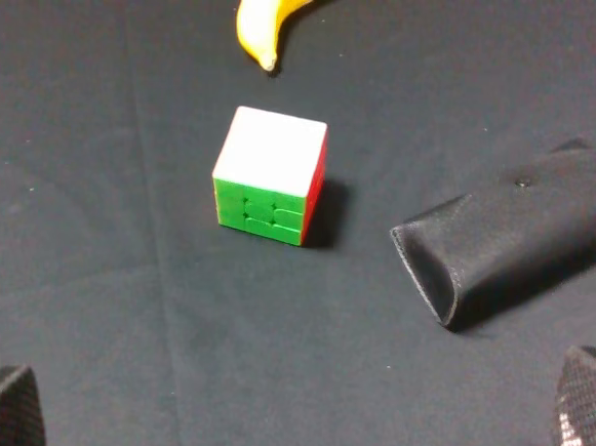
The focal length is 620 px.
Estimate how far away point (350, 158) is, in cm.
43.1
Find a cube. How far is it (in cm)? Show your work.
Position in the image: (270, 174)
Opposite edges: (252, 233), (285, 115)
Span in the image = √((285 − 252)² + (233 − 115)²) = 123 px
Actual span ≈ 7.5 cm
Distance = focal length × actual span ÷ span in the image = 620 × 7.5 ÷ 123 = 37.8 cm
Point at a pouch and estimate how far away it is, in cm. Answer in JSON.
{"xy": [504, 241], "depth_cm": 35.9}
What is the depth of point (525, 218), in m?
0.366
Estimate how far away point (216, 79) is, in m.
0.469
